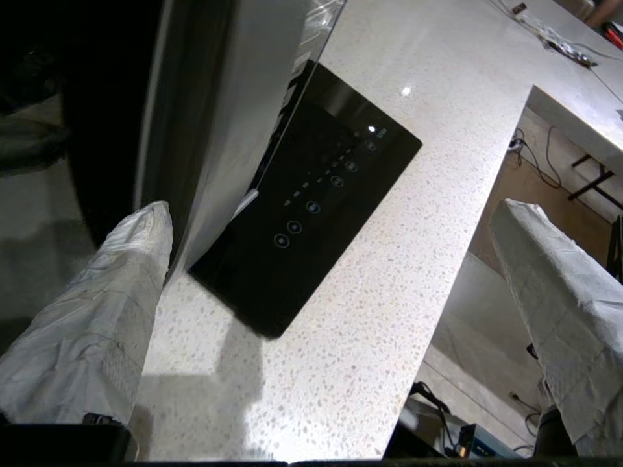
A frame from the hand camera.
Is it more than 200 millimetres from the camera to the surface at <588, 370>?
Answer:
No
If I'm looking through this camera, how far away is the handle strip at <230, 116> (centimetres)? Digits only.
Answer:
13.1
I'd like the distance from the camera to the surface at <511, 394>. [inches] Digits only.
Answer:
55.5
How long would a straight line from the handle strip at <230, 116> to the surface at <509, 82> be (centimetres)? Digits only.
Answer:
68.1
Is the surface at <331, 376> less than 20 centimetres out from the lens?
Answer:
No
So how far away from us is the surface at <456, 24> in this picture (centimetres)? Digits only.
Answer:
73.3
